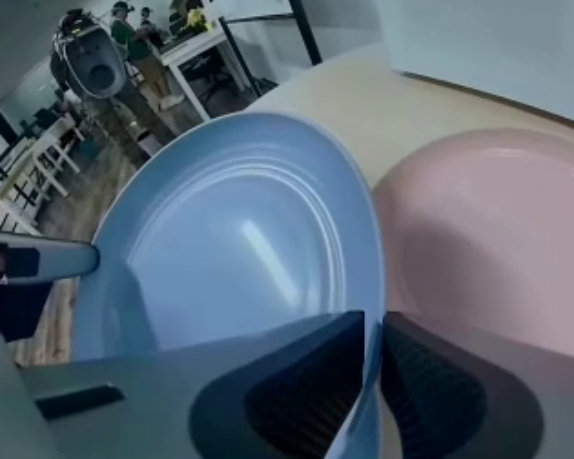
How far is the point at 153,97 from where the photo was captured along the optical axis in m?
3.63

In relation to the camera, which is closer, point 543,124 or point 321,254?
point 321,254

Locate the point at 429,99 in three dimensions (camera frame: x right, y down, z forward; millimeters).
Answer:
(200, -190, 330)

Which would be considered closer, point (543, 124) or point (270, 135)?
point (270, 135)

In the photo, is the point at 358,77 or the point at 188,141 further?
the point at 358,77

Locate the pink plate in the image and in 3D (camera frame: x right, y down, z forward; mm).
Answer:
[529,255], at (180, 29, 157)

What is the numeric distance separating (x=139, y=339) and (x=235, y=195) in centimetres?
13.6

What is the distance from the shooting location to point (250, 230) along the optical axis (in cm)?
19.2

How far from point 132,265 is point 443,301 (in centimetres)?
24.7

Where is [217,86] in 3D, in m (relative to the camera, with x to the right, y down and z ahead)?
(-0.858, -1.567, 2.939)

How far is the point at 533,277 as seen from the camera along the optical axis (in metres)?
0.15

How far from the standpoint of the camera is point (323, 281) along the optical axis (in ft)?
0.50

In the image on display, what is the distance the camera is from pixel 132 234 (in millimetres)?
233

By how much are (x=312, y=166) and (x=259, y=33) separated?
241.3 cm

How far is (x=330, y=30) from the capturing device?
1.11 metres

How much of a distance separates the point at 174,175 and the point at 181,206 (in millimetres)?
26

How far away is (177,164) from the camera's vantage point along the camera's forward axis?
0.727ft

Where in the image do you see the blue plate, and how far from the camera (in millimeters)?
(239, 255), 193 millimeters

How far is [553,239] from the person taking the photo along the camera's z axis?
0.15m
